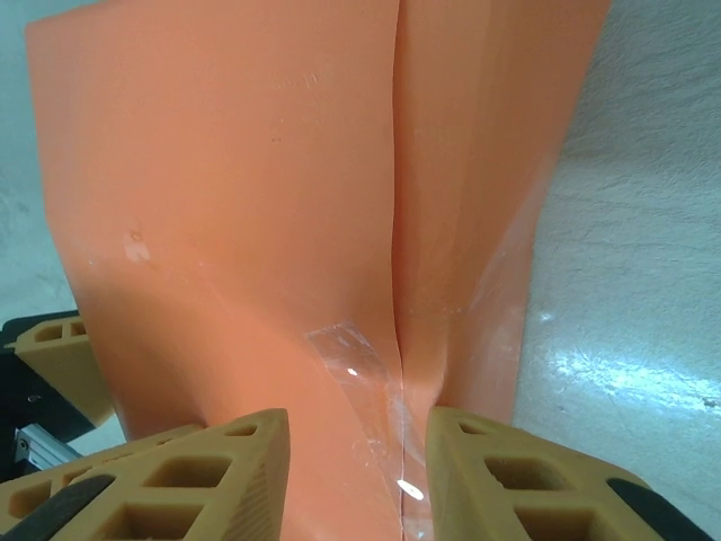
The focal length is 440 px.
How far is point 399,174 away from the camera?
3.29 inches

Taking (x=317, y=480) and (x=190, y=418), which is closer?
(x=317, y=480)

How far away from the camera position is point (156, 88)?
0.11 metres

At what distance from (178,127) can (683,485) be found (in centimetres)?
18.2

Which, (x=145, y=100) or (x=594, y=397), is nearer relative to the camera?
(x=145, y=100)

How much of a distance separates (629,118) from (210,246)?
113 mm

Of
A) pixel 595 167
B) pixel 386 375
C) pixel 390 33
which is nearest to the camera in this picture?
pixel 390 33

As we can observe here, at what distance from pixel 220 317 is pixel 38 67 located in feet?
0.32

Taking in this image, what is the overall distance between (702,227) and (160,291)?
0.15 meters

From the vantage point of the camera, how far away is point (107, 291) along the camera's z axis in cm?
15.0

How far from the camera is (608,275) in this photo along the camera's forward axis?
0.13 meters

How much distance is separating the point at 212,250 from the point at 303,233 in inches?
1.19

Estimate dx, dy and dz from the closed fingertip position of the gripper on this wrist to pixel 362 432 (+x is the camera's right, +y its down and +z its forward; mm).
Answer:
(0, 8, 18)

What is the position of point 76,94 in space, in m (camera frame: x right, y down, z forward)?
(-0.081, -0.050, 0.126)

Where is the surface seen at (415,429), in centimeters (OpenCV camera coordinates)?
(1.3, 3.7, 10.2)

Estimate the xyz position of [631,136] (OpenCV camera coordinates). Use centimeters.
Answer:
(7.1, -3.4, 11.4)

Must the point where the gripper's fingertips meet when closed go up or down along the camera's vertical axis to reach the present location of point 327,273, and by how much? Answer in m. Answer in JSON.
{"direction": "up", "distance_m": 0.033}

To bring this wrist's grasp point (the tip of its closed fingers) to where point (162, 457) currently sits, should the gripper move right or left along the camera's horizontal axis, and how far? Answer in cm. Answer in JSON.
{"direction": "left", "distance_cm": 3.2}

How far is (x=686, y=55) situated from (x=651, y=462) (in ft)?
0.40

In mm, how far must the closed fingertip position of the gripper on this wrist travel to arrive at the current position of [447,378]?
22

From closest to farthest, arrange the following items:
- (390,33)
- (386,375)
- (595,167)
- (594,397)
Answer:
(390,33), (386,375), (595,167), (594,397)

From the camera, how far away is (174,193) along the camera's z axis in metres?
0.12

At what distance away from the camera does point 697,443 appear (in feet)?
0.43

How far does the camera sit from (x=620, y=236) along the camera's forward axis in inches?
4.88

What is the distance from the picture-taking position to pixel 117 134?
121 millimetres

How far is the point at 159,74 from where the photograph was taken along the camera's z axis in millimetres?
106

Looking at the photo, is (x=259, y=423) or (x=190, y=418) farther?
(x=190, y=418)
